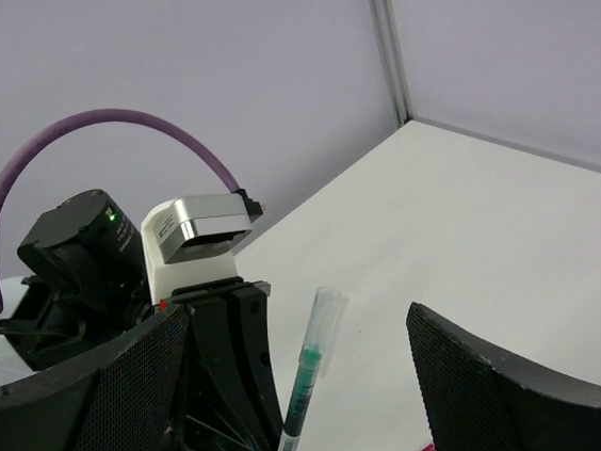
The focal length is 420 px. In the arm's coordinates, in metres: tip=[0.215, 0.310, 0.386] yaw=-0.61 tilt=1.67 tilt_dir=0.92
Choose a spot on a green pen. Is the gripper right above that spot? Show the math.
Green pen: pixel (309, 368)
Where the gripper would land: below the picture
Offset right in the picture ≈ -0.012 m
Offset up in the picture ≈ 0.012 m
Picture right, in the arm's axes = (cos(yaw), sin(yaw)) = (cos(-0.61), sin(-0.61)) = (0.820, -0.573)
Picture up, in the arm's axes = (-sin(yaw), cos(yaw)) = (0.573, 0.820)
Move = offset right × picture right + offset up × picture up = -0.012 × (0.820, -0.573) + 0.012 × (0.573, 0.820) = (-0.003, 0.017) m
Target = tip + move = (0.215, 0.310) + (-0.003, 0.017) = (0.212, 0.327) m
Length of the move = √((-0.003)² + 0.017²) = 0.017 m
Lined up (within 0.02 m)? 0.017 < 0.02, so yes
